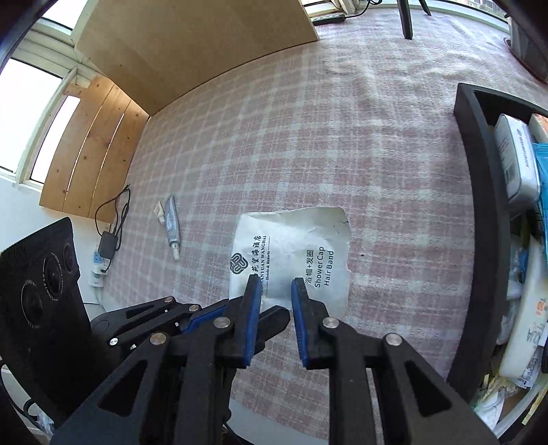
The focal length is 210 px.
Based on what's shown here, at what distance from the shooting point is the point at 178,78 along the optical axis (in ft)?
1.182

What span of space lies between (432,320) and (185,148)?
41.1 centimetres

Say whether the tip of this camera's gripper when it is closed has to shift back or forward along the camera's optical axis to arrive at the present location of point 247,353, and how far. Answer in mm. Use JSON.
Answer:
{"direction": "back", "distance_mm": 65}

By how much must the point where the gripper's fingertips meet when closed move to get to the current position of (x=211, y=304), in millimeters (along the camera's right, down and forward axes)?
(-75, 52, 98)

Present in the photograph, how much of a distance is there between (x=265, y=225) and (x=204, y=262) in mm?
147

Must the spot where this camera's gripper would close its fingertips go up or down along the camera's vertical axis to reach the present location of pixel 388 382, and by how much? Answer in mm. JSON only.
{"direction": "down", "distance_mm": 17}

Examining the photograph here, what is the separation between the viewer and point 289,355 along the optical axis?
169 mm

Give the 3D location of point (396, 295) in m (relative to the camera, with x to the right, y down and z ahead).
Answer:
(0.094, 0.051, 0.138)

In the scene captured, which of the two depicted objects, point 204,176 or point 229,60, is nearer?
point 204,176

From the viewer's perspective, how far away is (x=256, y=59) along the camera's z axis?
0.984 feet

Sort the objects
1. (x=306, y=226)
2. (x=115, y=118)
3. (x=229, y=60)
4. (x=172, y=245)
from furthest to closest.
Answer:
(x=115, y=118) → (x=229, y=60) → (x=172, y=245) → (x=306, y=226)

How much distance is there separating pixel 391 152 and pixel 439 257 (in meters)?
0.099

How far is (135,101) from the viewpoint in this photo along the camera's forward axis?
42.8cm

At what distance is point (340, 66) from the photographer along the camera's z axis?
204 mm

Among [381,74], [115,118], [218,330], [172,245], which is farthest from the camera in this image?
[115,118]

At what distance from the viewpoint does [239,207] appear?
233 millimetres

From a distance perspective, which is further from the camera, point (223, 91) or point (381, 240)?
point (223, 91)

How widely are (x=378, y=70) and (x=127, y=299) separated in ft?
1.930

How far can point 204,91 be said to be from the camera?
0.355 metres

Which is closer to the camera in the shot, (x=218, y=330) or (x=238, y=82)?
(x=218, y=330)

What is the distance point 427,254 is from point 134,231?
1.601ft

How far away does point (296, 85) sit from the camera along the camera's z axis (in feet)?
0.761

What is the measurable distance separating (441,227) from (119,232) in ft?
2.040

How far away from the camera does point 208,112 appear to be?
321 millimetres

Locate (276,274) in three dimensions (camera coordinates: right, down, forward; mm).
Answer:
(1, 27, 122)

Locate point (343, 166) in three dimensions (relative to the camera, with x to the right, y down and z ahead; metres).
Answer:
(0.063, -0.057, 0.181)

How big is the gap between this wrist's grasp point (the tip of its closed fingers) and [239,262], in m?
0.029
